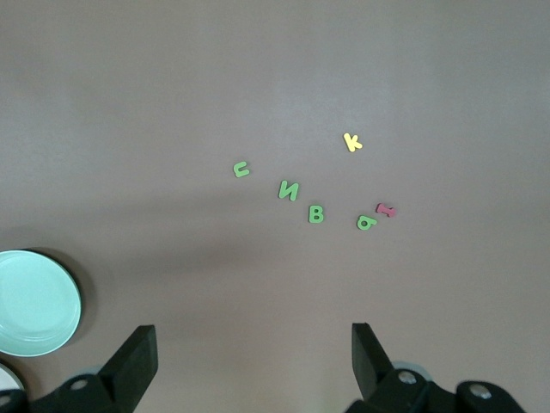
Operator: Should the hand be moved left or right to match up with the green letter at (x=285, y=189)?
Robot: right
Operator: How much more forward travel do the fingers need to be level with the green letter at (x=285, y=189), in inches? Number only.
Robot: 17.0
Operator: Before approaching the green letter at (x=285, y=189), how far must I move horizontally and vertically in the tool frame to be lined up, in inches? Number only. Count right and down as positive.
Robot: 1.2, -1.7
